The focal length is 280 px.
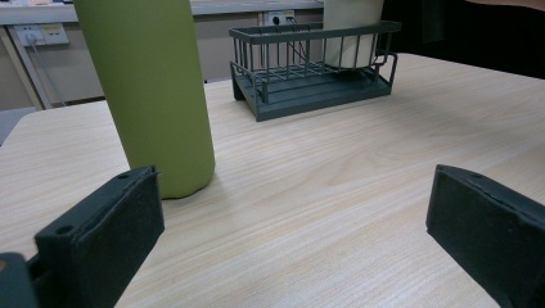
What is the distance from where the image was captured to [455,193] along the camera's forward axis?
0.081 metres

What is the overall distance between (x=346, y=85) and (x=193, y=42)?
284 mm

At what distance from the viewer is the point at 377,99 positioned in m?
0.428

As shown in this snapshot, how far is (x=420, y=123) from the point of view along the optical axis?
34.9 centimetres

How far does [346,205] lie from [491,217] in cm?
15.4

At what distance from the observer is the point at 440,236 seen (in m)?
0.089

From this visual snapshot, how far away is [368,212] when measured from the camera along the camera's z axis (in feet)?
0.702

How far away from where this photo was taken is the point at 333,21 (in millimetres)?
378

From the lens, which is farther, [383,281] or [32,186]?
[32,186]

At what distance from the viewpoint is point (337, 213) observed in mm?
214

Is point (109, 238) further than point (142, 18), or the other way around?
point (142, 18)

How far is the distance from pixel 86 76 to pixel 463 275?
1.662m

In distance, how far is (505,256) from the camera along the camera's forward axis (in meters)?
0.067

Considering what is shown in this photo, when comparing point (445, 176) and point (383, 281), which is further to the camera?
point (383, 281)

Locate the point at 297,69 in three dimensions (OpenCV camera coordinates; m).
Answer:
(0.040, -0.133, 0.439)

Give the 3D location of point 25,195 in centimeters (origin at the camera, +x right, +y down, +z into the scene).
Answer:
(-21.6, 3.6, 24.1)

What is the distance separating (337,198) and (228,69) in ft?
5.280

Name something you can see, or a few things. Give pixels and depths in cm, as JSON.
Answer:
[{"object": "basket", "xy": [309, 71], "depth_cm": 43.6}, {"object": "green bottle", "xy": [154, 96], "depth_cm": 18.6}]
